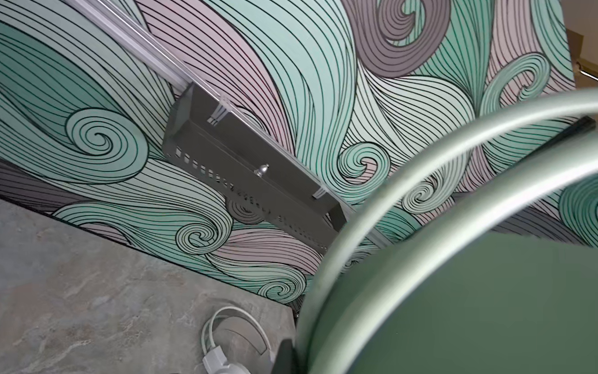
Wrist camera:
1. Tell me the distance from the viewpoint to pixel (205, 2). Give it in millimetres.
About 443 mm.
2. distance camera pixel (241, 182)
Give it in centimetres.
About 45.8 cm.
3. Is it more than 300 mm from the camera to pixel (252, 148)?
Yep.
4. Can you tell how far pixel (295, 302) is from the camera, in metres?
About 1.025 m.
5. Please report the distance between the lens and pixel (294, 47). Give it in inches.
About 20.0 in.
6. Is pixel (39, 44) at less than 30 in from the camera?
Yep.
